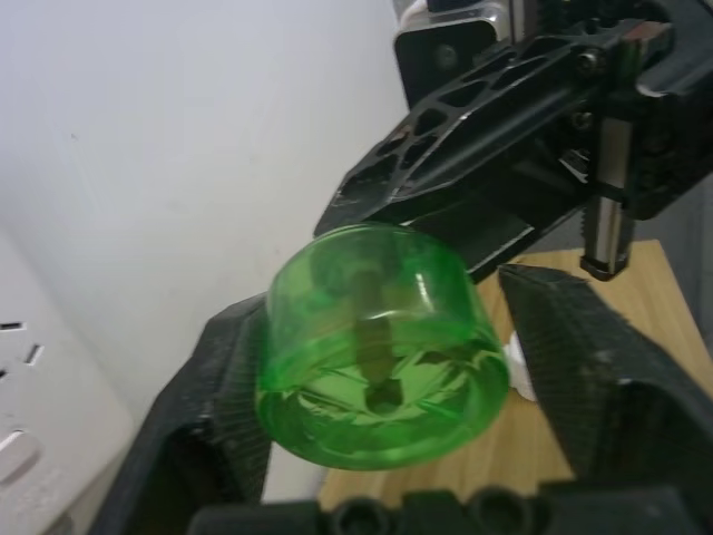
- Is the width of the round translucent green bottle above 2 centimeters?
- yes
